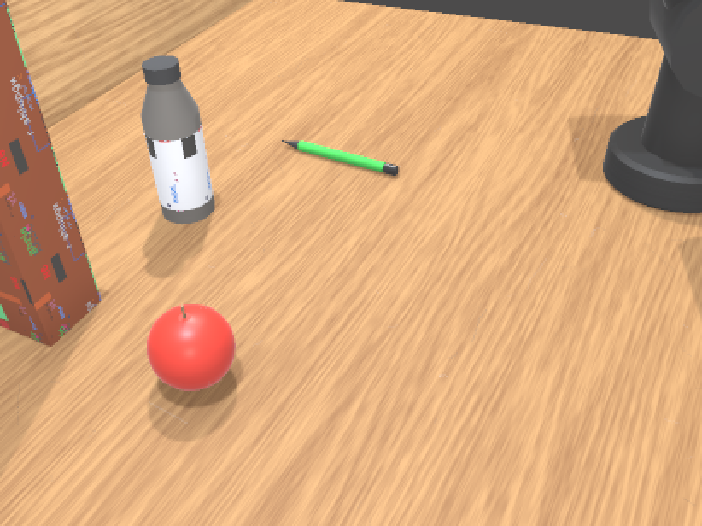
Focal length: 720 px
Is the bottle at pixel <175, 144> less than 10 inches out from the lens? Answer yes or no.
No.
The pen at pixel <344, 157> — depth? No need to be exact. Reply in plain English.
The pen at pixel <344, 157> sits about 28 inches away.
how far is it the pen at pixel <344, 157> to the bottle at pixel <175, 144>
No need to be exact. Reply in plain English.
About 7 inches.
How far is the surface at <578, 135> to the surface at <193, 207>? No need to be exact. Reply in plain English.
It comes to 15 inches.
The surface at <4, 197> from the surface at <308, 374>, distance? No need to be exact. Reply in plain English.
roughly 9 inches
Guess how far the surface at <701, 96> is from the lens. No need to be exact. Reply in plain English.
Maybe 23 inches.
